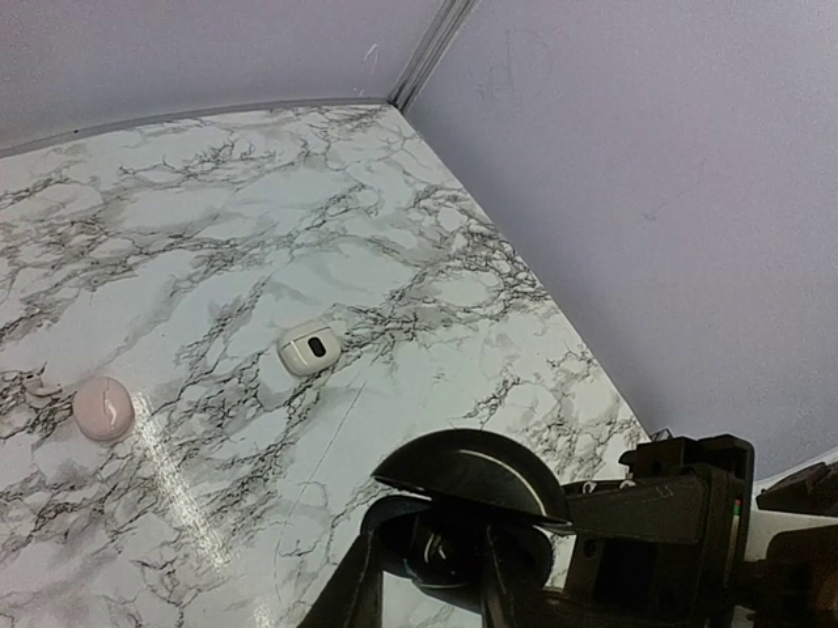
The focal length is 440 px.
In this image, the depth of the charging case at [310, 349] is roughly 38 cm.
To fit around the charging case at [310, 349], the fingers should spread 5 cm.
